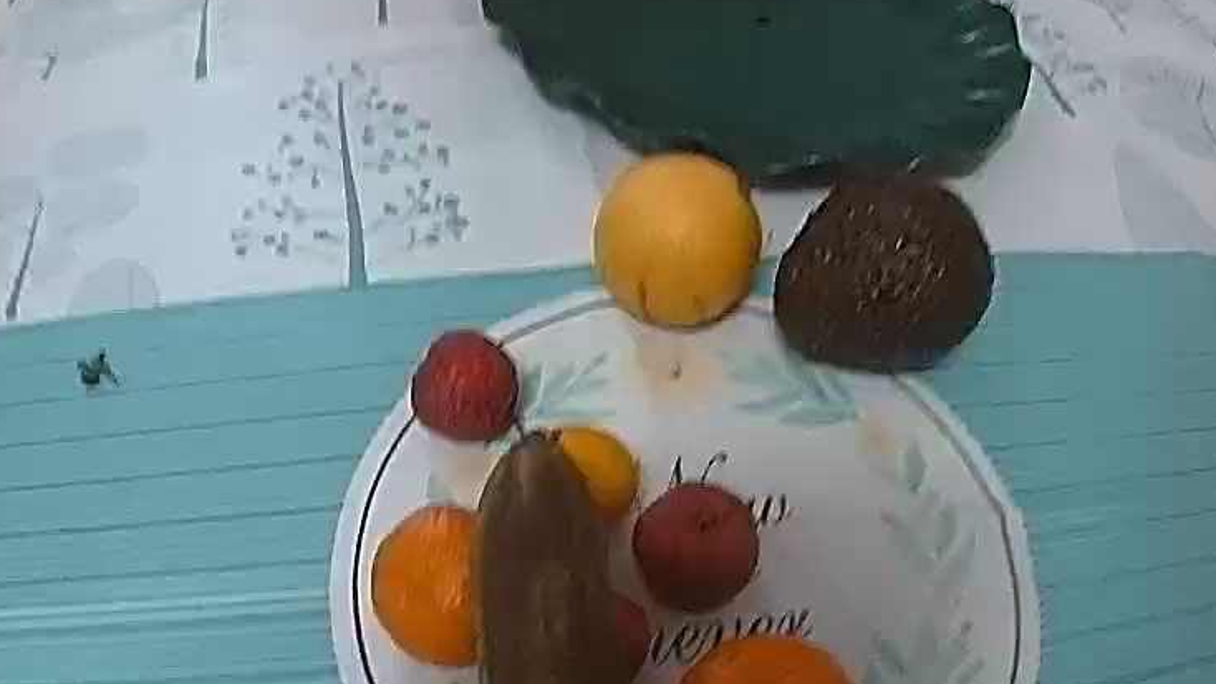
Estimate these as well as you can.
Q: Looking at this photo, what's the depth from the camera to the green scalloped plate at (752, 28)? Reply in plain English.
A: Maybe 40.6 centimeters.
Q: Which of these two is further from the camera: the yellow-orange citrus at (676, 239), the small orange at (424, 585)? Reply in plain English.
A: The yellow-orange citrus, by depth.
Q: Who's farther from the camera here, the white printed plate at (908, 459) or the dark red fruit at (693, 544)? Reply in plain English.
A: The white printed plate lies farther out.
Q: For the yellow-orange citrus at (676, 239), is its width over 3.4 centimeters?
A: yes
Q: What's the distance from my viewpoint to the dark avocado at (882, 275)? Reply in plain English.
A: It's roughly 27.8 centimeters from the lens.
